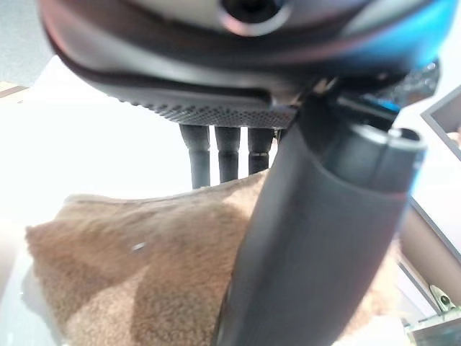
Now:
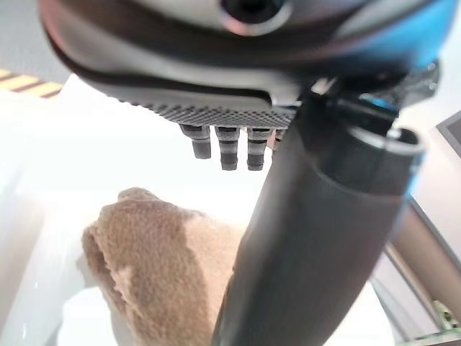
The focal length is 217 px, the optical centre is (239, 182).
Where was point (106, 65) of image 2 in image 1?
on the gripper
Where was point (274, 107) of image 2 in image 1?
on the gripper
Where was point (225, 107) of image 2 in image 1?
on the gripper
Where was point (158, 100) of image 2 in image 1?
on the gripper
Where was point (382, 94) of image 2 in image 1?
on the gripper
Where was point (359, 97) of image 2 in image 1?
on the gripper
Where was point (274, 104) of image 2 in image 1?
on the gripper
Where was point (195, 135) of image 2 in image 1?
on the gripper
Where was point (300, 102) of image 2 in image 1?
on the gripper
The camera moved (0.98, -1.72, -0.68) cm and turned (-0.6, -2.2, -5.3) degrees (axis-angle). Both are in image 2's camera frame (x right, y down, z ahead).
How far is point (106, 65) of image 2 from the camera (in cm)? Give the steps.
Match in image 1: it moves with the camera, so can't triangulate
Depth ≈ 5.1 cm
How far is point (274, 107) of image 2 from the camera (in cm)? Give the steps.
Match in image 1: it moves with the camera, so can't triangulate
Depth ≈ 6.6 cm
